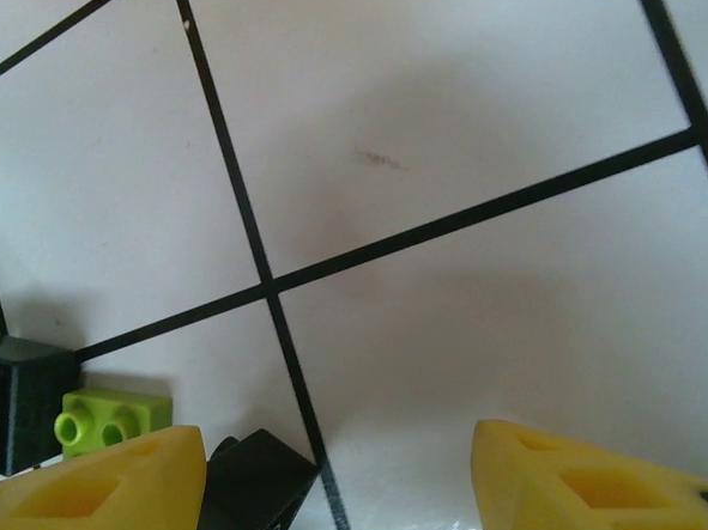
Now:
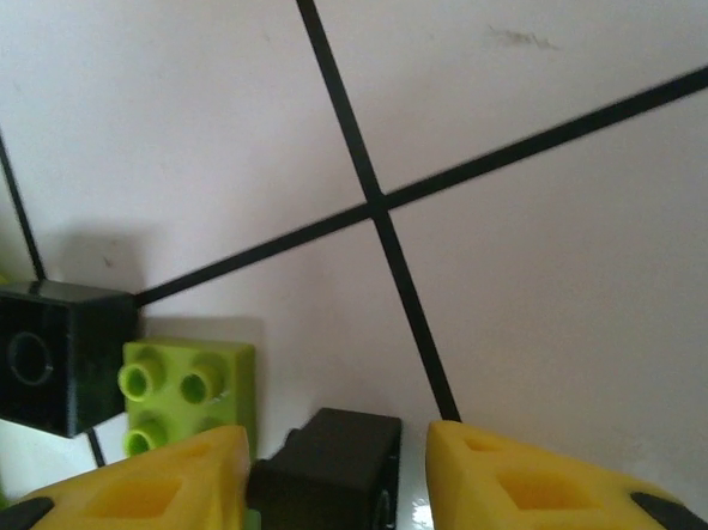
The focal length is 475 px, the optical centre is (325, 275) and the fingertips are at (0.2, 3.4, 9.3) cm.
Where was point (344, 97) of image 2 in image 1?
[245, 196]
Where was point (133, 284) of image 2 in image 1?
[76, 342]
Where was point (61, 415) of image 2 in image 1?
[2, 456]
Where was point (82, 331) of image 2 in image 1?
[22, 385]
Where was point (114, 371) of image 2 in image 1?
[52, 419]
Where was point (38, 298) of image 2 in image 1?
out of view
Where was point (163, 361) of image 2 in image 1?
[92, 412]
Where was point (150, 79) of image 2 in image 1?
[94, 169]
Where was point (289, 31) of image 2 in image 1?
[204, 140]
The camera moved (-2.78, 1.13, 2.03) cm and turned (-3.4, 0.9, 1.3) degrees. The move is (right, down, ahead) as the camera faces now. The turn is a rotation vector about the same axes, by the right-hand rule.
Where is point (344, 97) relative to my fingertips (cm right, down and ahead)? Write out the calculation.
In image 1: (245, 196)
Lens distortion: small
With the camera's turn undone = (245, 196) rotated by (3.4, -0.9, -1.3) degrees = (234, 168)
Shift in x = 234 - 344 = -110 px
Pixels from centre = 234 - 325 = -91 px
Depth = (focal length · move right - pixels from centre · move ahead) / shift = (475 · (-2.78) - (-91) · 2.03) / (-110) = (-1320.5 - (-184.73)) / (-110) = -1135.77 / (-110) = 10.3 cm
Right of the camera = (x - centre x) · depth / focal length = (344 - 325) · 10.3 / 475 = 0.4 cm
Down from the camera = (y - centre y) · depth / focal length = (97 - 275) · 10.3 / 475 = -3.9 cm
From the fingertips = (right, down, depth) - fingertips = (0.4, -3.9, 10.3) - (0.2, 3.4, 9.3) = (0.2, -7.3, 1.0) cm
If I closed now, would that point be between the fingertips? no
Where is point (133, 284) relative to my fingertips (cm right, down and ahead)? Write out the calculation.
In image 1: (76, 342)
Lens distortion: small
With the camera's turn undone = (76, 342) rotated by (3.4, -0.9, -1.3) degrees = (69, 320)
Shift in x = 69 - 133 = -64 px
Pixels from centre = 69 - 325 = -256 px
Depth = (focal length · move right - pixels from centre · move ahead) / shift = (475 · (-2.78) - (-256) · 2.03) / (-64) = (-1320.5 - (-519.68)) / (-64) = -800.82 / (-64) = 12.5 cm
Right of the camera = (x - centre x) · depth / focal length = (133 - 325) · 12.5 / 475 = -5.1 cm
Down from the camera = (y - centre y) · depth / focal length = (284 - 275) · 12.5 / 475 = 0.2 cm
From the fingertips = (right, down, depth) - fingertips = (-5.1, 0.2, 12.5) - (0.2, 3.4, 9.3) = (-5.3, -3.2, 3.2) cm
If I closed now, would that point be between the fingertips? no
